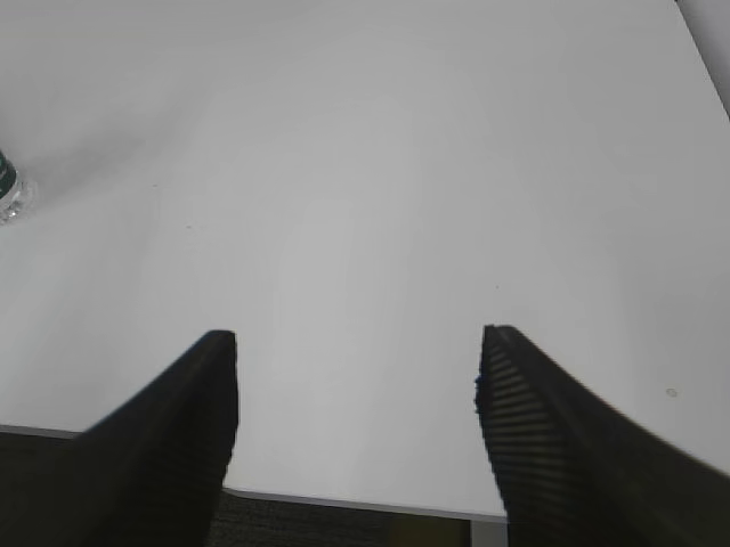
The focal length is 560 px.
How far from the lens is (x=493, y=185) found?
18.35 inches

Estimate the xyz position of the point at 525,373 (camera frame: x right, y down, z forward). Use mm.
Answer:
(27, 20, 95)

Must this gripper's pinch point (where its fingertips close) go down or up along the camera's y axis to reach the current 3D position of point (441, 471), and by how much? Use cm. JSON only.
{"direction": "down", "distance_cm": 10.3}

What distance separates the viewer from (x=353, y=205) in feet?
1.482

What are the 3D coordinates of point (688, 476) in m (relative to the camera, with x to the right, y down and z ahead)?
(0.038, 0.027, 0.068)

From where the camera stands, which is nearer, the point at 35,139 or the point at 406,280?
the point at 406,280

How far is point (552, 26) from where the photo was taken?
1.968 feet

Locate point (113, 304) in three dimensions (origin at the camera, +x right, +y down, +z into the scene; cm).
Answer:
(-17.8, 3.7, 39.3)

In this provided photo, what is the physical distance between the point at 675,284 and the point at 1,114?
0.581m

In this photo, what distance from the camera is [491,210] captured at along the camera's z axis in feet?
1.478

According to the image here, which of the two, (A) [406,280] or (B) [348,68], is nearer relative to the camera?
(A) [406,280]

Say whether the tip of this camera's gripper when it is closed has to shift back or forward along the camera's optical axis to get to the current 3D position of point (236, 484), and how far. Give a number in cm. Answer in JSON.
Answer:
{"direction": "forward", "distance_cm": 20.3}

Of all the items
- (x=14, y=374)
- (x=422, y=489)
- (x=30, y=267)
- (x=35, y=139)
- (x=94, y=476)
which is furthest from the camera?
(x=35, y=139)

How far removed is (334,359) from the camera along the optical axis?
371mm

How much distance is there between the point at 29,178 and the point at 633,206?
49.3cm

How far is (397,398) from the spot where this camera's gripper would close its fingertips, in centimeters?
24.5

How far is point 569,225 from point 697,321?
0.111 metres

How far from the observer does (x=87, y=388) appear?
35.7cm

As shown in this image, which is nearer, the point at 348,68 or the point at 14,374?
the point at 14,374

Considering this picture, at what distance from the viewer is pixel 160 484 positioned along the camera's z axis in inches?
3.05

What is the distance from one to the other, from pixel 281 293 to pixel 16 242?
0.676 feet

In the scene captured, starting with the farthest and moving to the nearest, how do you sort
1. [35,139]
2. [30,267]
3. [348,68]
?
[348,68]
[35,139]
[30,267]

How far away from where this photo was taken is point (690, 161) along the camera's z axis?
0.485m

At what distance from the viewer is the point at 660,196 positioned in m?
0.461

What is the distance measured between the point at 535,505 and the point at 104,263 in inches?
15.48

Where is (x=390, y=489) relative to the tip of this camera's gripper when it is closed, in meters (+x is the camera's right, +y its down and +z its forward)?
(0.014, 0.111, 0.203)

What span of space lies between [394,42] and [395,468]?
0.426 metres
